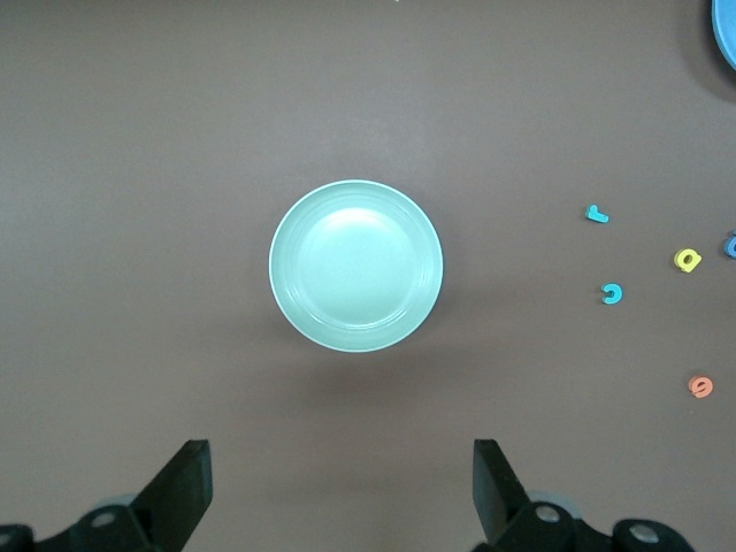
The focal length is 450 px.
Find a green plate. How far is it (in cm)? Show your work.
Pixel: (357, 252)
Edges: (269, 265), (442, 265)
Size in pixels = 442 - 269 = 173 px
Actual size ≈ 19.5 cm
Distance from the camera = focal length · actual size / size in pixels = 450 · 19.5 / 173 = 50.7 cm
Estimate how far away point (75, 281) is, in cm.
52.8
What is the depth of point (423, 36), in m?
0.494
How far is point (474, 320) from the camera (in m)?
0.540
